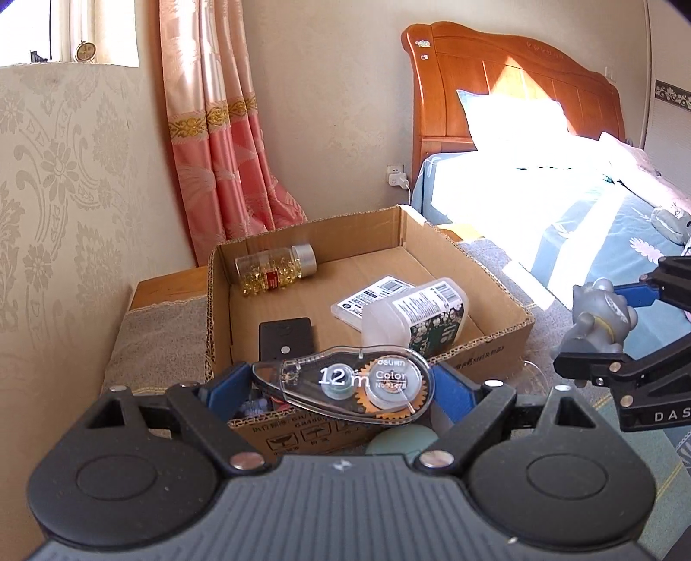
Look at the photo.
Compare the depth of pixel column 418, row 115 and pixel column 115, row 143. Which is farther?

Of pixel column 418, row 115 and pixel column 115, row 143, the one with the larger depth is pixel column 418, row 115.

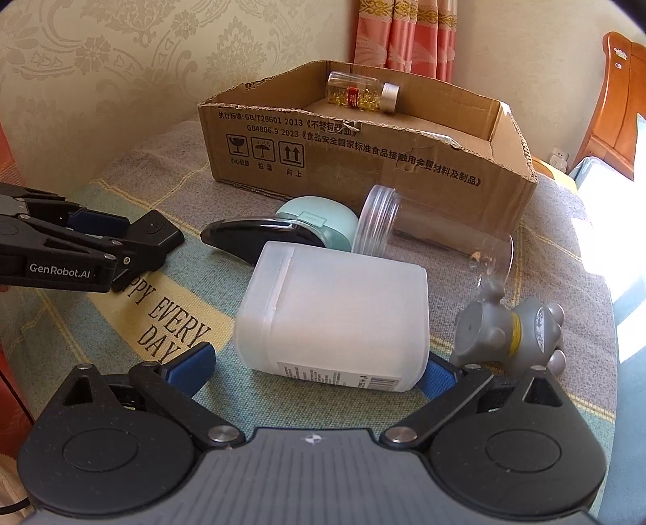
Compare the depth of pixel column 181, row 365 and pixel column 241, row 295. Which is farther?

Of pixel column 181, row 365 and pixel column 241, row 295, the one with the larger depth is pixel column 241, row 295.

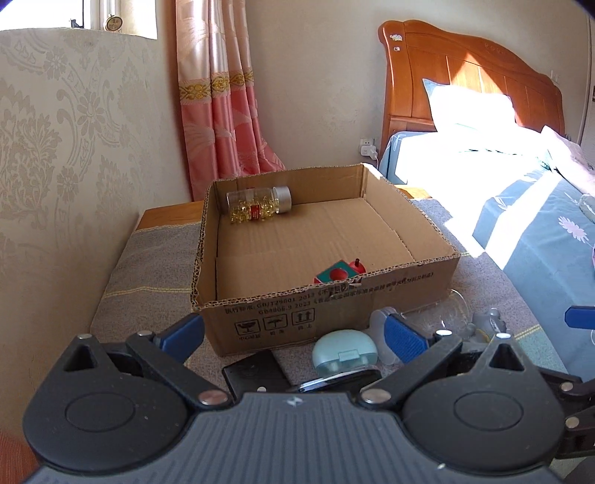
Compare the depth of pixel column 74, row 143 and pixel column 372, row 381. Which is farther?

Of pixel column 74, row 143 and pixel column 372, row 381, the one with the larger depth is pixel column 74, row 143.

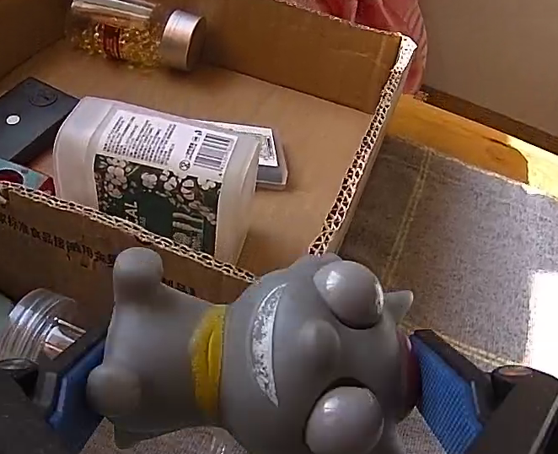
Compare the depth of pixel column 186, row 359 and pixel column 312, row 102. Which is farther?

Of pixel column 186, row 359 and pixel column 312, row 102, the one with the larger depth is pixel column 312, row 102.

